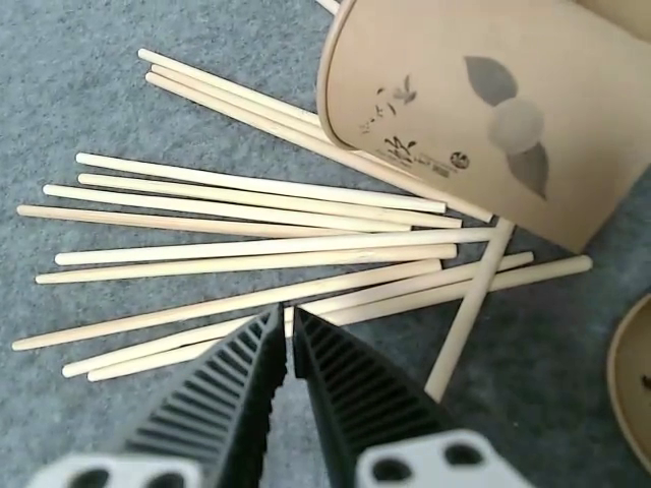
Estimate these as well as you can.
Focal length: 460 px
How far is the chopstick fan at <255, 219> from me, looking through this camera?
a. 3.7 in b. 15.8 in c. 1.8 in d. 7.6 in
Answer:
d.
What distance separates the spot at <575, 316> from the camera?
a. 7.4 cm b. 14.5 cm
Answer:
b.
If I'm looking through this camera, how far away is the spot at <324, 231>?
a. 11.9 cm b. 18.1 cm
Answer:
b.
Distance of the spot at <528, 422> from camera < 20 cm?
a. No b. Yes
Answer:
b.
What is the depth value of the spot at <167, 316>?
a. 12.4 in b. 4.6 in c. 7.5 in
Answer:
c.
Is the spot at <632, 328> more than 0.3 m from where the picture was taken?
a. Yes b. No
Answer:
b.
